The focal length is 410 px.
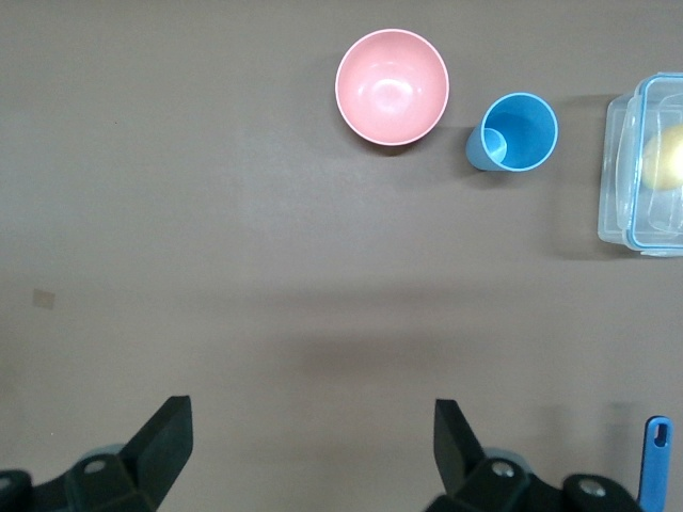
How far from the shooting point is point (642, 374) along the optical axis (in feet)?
1.868

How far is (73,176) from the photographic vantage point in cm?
55.1

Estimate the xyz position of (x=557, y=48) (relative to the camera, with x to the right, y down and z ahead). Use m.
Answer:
(0.278, -0.273, 0.534)

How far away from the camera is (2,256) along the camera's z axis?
1.839 feet

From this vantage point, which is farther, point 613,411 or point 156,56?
point 613,411

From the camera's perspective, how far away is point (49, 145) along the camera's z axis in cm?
54.8

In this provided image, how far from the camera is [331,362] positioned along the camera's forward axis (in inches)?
22.45

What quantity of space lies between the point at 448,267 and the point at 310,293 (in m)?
0.191

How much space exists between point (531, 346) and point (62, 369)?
25.80 inches

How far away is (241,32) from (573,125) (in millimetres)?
453

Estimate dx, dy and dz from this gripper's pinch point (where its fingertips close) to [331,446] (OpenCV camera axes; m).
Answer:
(-0.007, 0.207, 0.417)

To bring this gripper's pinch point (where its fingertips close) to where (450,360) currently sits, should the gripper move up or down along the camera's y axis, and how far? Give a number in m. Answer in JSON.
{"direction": "down", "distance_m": 0.082}

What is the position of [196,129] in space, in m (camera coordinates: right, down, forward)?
(-0.195, -0.170, 0.545)

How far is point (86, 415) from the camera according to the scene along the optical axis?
0.579 m

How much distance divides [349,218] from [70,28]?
1.445 ft

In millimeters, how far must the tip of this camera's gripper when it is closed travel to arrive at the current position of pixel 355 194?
414

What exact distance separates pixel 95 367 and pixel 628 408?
0.748 meters

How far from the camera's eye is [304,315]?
56.5cm

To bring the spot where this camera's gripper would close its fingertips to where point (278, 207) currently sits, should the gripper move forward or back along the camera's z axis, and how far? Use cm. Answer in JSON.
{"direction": "forward", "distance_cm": 38.9}

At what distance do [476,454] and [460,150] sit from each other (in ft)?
1.603

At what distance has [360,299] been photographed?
56.3 centimetres

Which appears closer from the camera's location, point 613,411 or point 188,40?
point 188,40

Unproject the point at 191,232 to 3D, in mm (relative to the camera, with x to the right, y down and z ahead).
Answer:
(-206, -35, 556)

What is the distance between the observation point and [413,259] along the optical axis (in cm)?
55.8
